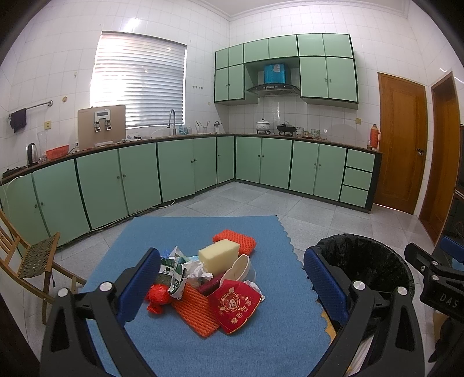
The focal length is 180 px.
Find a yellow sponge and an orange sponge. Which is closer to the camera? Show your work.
Yellow sponge: pixel (218, 257), depth ≈ 33.4 cm
Orange sponge: pixel (247, 242), depth ≈ 45.7 cm
Depths: 33.4 < 45.7
Answer: yellow sponge
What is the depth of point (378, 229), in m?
1.377
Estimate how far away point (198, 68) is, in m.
2.260
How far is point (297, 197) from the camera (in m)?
2.206
